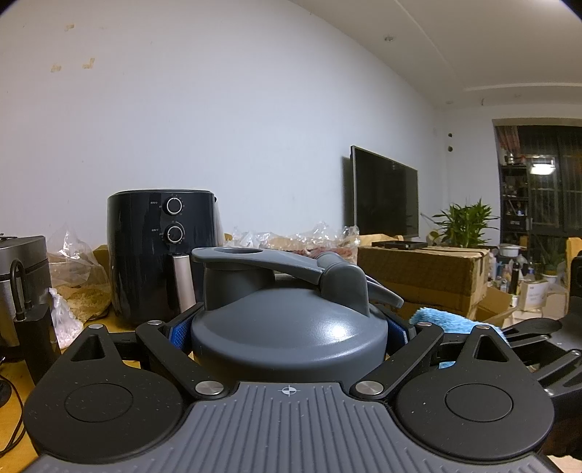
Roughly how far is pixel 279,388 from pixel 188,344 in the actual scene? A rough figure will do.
56 millimeters
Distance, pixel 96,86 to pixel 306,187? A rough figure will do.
1118 millimeters
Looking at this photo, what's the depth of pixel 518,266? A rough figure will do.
1635 millimeters
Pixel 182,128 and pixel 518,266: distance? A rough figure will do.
2491 millimeters
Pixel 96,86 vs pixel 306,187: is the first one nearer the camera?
Yep
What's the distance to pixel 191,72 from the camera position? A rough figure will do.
930 millimeters
